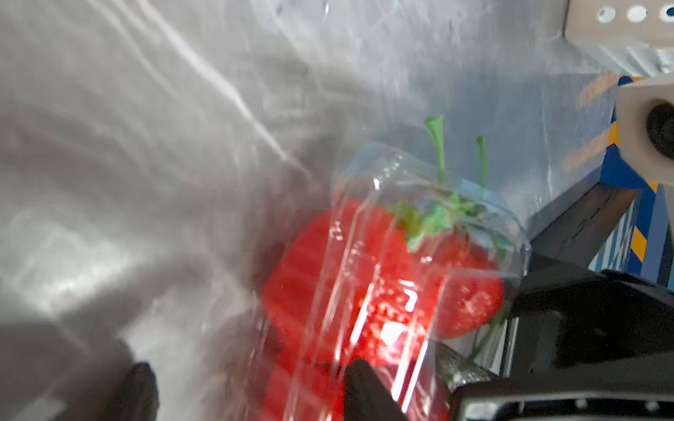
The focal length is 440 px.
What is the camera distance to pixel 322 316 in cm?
11.4

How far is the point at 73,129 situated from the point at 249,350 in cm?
7.8

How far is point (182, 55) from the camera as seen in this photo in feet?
0.28

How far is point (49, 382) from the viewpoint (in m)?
0.08

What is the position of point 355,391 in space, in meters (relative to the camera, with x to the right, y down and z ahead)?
(0.003, 0.034, 0.100)

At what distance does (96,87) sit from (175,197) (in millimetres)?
29

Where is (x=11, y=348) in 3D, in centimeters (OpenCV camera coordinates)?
(-5.7, 2.3, 7.3)

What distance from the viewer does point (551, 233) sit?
1.261ft

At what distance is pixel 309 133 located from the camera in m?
0.12

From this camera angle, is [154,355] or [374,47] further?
[374,47]

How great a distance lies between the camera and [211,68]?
91 mm

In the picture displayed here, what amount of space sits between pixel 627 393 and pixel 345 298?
8.3cm

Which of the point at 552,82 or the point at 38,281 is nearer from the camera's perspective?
the point at 38,281

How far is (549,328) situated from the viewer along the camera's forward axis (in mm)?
208

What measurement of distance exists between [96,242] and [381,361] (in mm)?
73

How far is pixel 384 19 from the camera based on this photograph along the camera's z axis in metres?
0.14

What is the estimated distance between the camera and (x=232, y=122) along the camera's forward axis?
100 mm

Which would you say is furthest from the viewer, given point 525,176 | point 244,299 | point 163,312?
point 525,176

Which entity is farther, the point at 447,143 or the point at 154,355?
the point at 447,143

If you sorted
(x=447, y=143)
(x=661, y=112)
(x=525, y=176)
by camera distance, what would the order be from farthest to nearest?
(x=525, y=176) → (x=447, y=143) → (x=661, y=112)

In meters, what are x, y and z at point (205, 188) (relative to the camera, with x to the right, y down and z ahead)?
(-0.030, -0.005, 0.098)

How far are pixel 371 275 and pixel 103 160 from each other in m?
0.07

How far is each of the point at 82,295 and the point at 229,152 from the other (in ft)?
0.14
